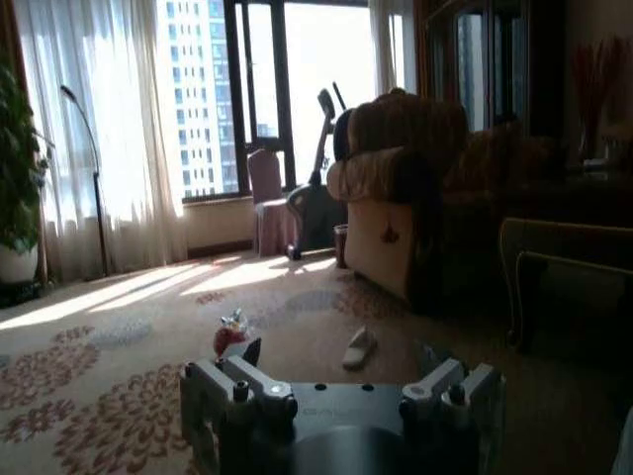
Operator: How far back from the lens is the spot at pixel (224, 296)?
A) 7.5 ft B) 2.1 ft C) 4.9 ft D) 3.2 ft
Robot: A
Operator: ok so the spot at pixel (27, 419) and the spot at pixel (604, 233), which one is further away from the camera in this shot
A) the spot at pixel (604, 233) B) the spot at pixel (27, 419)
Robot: B
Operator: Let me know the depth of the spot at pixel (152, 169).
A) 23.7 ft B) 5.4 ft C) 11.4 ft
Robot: C
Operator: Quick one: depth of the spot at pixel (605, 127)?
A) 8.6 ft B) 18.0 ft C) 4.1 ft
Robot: A
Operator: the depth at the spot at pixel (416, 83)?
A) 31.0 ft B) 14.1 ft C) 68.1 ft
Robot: B
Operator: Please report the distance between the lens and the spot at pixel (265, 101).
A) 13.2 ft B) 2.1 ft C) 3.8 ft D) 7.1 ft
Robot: A
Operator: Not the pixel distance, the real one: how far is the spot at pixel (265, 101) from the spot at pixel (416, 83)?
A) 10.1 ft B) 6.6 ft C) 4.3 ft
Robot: B
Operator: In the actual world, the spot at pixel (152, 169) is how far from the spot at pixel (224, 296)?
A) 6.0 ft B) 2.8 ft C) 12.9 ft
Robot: A
